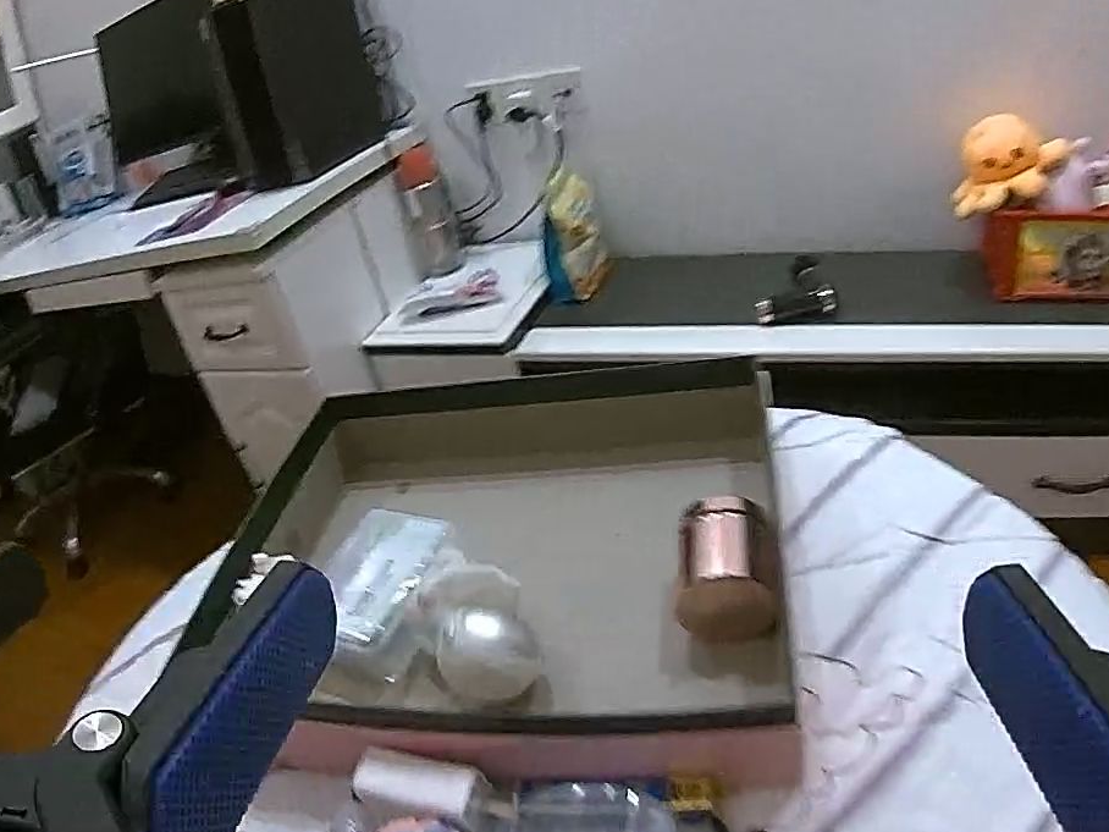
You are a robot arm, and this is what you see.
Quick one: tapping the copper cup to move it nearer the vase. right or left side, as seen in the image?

Right

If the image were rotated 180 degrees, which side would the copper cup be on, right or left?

Left

